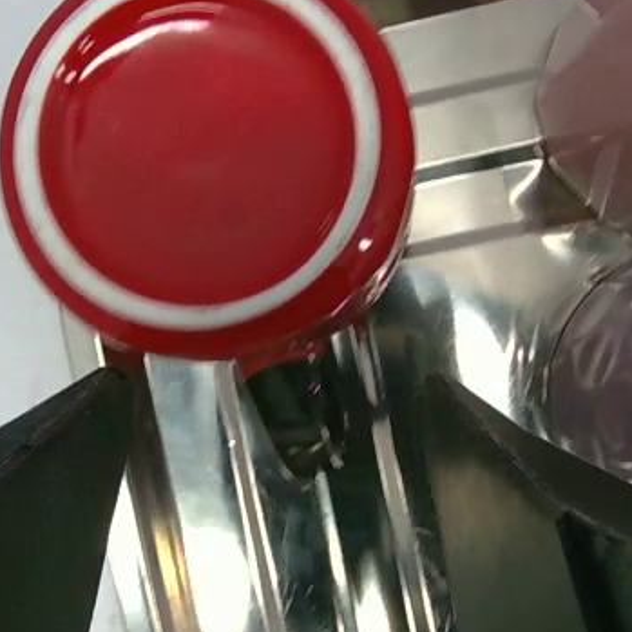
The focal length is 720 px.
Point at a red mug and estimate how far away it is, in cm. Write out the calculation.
Pixel: (205, 136)
Edges: (0, 130), (412, 178)
Size in pixels = √((412 - 0)² + (178 - 130)²) = 415 px
True size ≈ 8.1 cm
Depth = focal length × true size / size in pixels = 720 × 8.1 / 415 = 14.1 cm
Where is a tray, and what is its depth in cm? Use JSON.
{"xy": [287, 598], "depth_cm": 21.9}
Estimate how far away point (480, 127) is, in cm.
21.4
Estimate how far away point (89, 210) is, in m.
0.14
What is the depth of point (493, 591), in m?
0.09
